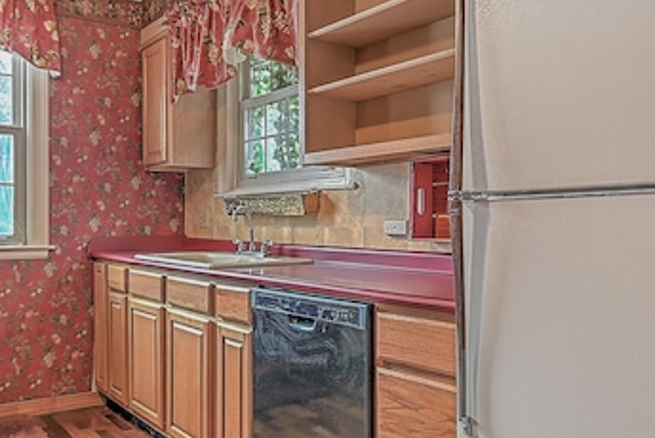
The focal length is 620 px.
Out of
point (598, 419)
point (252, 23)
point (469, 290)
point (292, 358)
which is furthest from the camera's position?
point (252, 23)

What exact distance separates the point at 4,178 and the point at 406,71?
2427 mm

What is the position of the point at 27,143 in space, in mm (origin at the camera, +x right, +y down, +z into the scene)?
(-1725, -432, 3422)

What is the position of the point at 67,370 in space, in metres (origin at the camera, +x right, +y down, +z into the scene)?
(-1.53, 0.89, 3.52)

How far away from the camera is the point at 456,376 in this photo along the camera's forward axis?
1.49 metres

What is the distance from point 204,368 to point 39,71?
2078mm

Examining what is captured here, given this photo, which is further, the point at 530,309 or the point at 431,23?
the point at 431,23

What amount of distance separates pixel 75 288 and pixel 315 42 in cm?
209

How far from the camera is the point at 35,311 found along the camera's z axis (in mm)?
3415

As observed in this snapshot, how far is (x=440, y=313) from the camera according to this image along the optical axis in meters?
1.61

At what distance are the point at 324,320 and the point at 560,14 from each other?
3.66 ft

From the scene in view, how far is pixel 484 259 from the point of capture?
1.29 m

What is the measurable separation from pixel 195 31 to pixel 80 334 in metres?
1.88

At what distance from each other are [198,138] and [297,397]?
6.66 feet

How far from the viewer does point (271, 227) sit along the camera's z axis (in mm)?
3299

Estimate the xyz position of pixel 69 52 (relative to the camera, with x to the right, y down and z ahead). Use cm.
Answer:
(-153, -99, 356)

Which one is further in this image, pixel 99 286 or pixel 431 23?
pixel 99 286

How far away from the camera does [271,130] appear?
3349 mm

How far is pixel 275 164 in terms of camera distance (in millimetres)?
3311

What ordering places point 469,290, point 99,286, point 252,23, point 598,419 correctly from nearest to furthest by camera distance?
point 598,419, point 469,290, point 252,23, point 99,286

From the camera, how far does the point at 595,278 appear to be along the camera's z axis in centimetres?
111

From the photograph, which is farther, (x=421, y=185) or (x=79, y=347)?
(x=79, y=347)

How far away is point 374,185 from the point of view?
2.72 m
